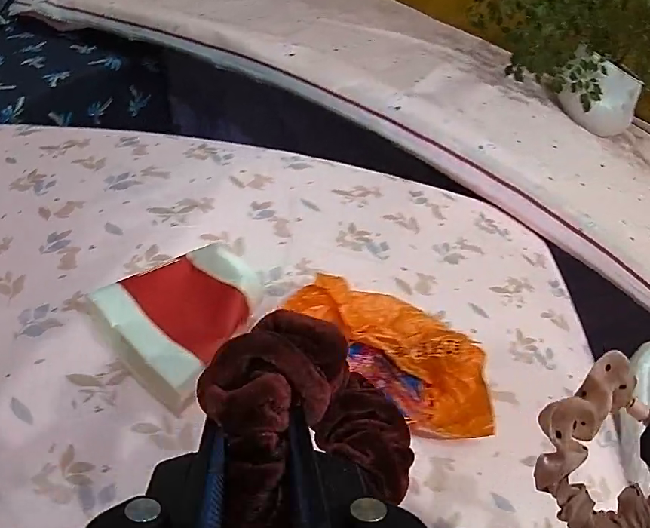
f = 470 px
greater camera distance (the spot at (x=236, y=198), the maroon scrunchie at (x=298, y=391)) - the spot at (x=236, y=198)
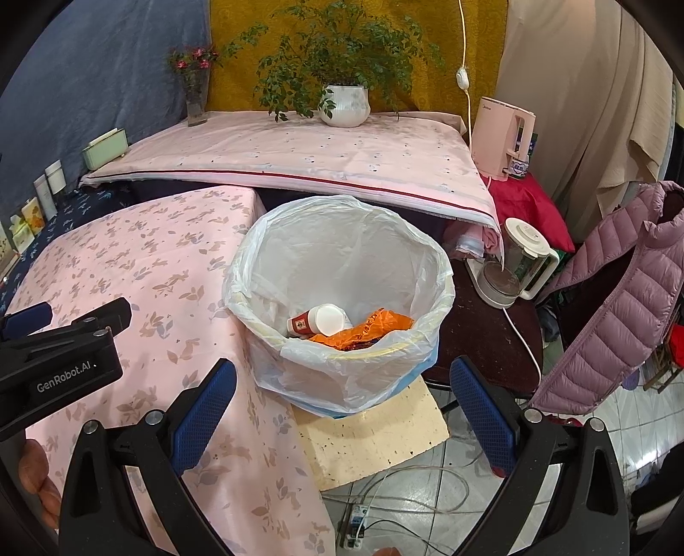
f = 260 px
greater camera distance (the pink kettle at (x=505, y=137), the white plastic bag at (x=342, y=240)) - the pink kettle
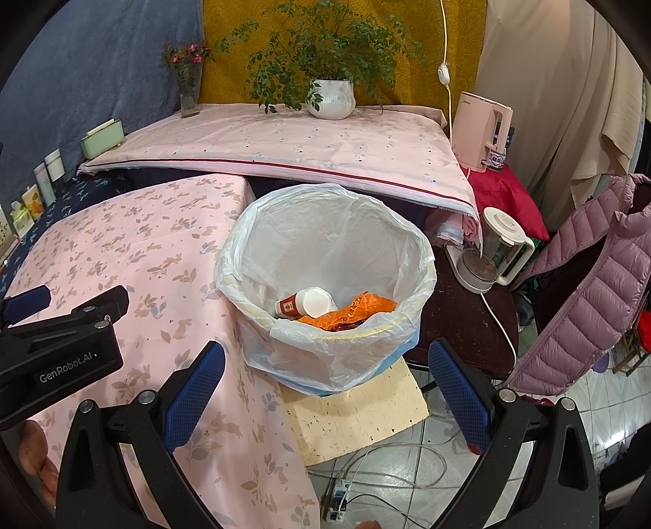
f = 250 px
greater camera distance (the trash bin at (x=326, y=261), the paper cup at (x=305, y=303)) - the trash bin
